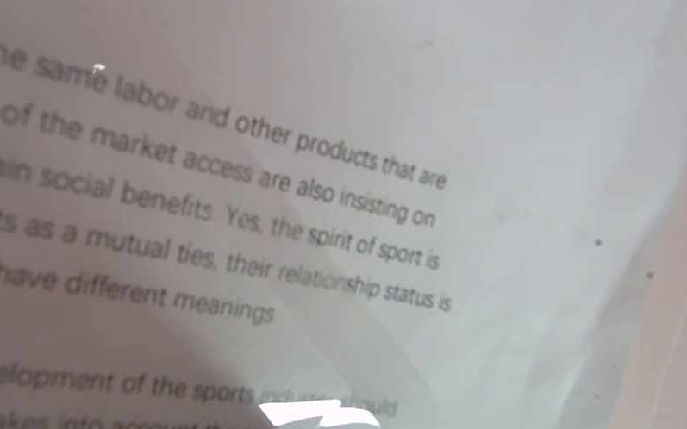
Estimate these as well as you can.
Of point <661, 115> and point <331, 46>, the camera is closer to point <331, 46>.
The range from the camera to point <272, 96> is 3.3 inches.
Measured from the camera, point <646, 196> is 4.9 inches away.
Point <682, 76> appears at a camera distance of 4.9 inches.
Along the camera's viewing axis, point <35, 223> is 2.8 inches out.
